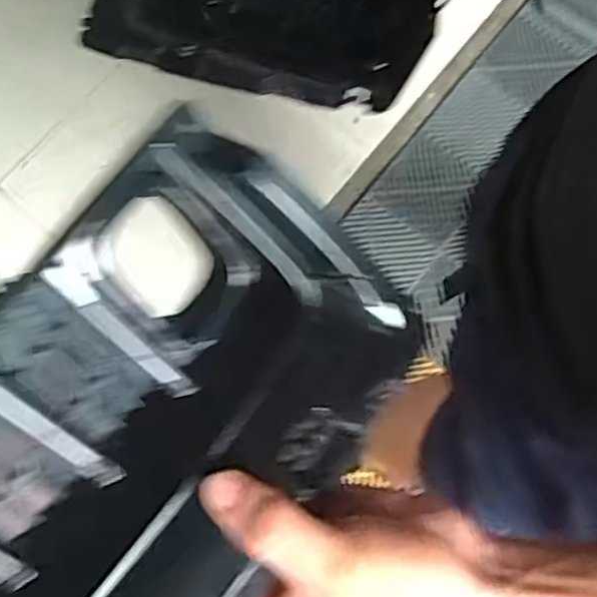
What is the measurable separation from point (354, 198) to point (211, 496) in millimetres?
1197

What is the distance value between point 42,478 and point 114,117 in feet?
4.455

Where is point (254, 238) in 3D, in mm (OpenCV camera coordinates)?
(-21, -30, 317)

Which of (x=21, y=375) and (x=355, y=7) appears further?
(x=355, y=7)

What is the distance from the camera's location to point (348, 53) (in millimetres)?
523

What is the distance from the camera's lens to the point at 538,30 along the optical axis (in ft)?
4.927

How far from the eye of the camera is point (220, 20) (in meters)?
0.522

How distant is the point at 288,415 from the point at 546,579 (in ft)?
0.417

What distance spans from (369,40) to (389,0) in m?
0.038

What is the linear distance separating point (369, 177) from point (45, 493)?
122.9cm

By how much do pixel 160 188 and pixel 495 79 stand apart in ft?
4.438

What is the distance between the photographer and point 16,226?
1.458m

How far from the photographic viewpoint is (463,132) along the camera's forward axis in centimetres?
145.2

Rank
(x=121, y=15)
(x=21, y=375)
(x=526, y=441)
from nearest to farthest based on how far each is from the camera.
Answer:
(x=21, y=375), (x=121, y=15), (x=526, y=441)

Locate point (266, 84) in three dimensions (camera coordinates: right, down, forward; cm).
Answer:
(-2.5, -16.6, 49.8)

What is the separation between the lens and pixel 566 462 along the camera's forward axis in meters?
0.537

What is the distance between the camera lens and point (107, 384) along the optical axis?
1.006 ft

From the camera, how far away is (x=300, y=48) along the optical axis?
1.719ft

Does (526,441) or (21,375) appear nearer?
(21,375)

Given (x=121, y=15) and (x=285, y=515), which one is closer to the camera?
(x=285, y=515)

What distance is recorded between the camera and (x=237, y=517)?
286 millimetres

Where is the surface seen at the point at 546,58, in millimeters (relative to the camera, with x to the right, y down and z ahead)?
(554, -544, 1472)

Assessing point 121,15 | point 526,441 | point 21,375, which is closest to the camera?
point 21,375
